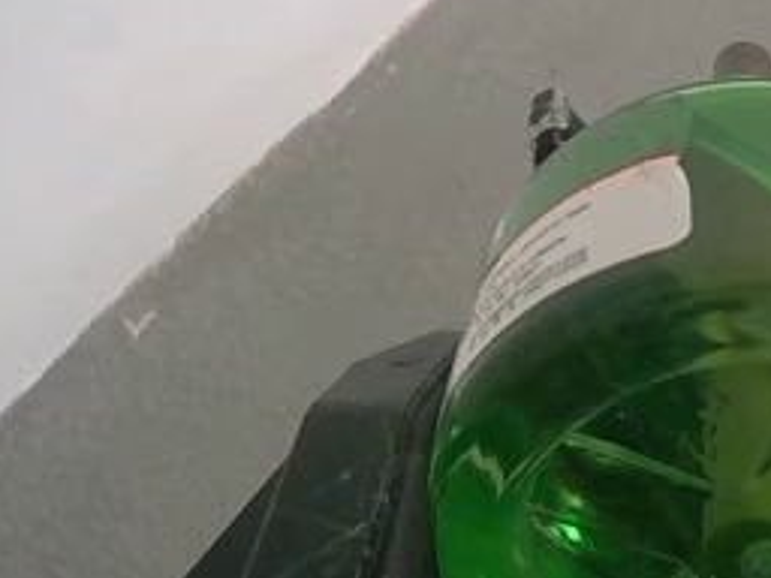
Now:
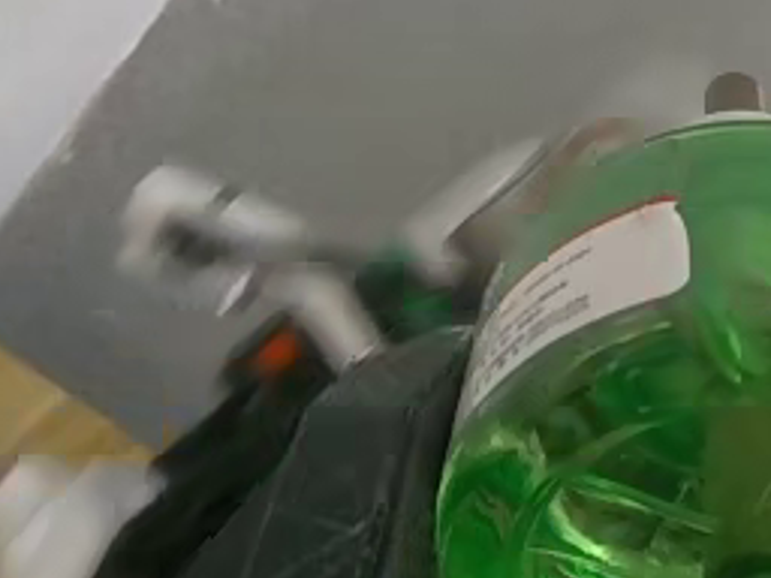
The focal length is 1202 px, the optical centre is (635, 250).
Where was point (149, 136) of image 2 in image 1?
[36, 476]
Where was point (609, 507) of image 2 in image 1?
moved
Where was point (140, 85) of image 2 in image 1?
[35, 421]
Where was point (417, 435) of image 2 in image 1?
on the gripper
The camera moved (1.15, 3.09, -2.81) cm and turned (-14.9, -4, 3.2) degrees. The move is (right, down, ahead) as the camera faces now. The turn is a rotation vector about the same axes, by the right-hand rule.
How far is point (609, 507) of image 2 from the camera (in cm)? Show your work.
Same point in image 1: it moved, so can't triangulate
Depth by eye ≈ 7.8 cm
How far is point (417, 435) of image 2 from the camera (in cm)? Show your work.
Same point in image 1: it moves with the camera, so can't triangulate
Depth by eye ≈ 7.8 cm
